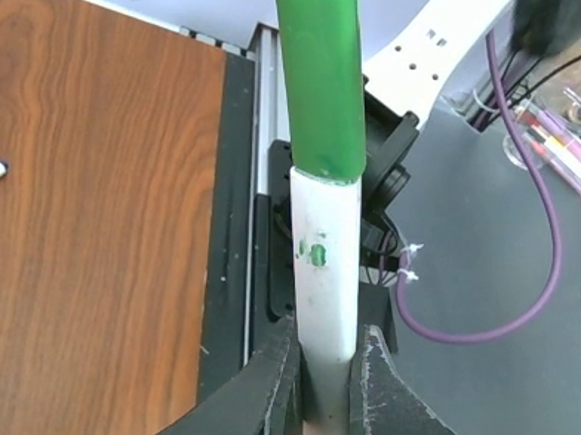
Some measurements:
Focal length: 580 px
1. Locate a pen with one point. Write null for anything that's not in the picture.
(x=326, y=265)
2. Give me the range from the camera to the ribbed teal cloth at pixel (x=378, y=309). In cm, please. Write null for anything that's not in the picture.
null
